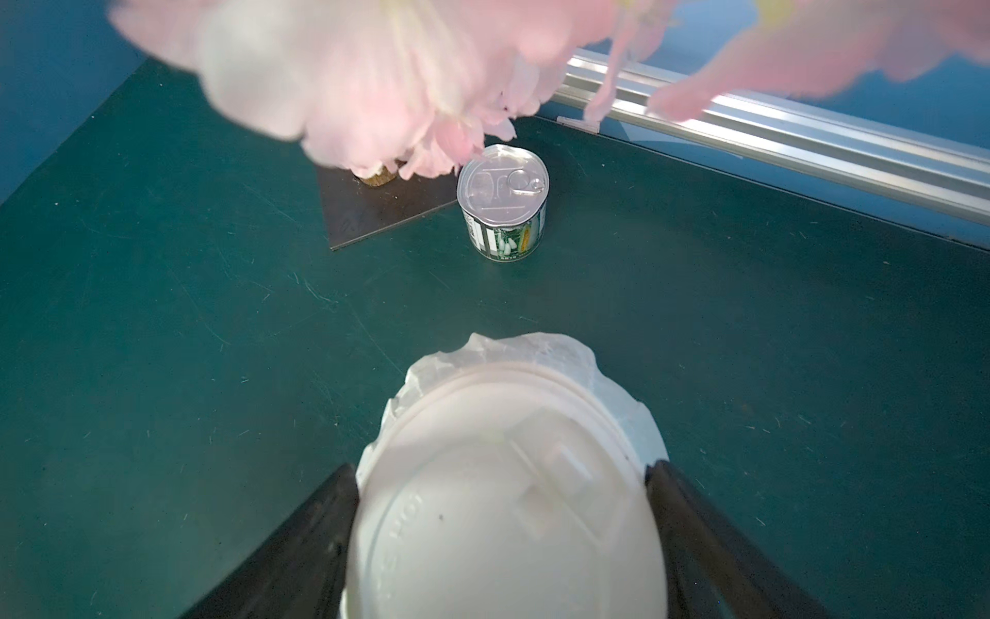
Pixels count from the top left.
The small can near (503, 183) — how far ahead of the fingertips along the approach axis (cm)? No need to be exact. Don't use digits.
twenty-four centimetres
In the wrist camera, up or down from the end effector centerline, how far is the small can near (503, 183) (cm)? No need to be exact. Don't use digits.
up four centimetres
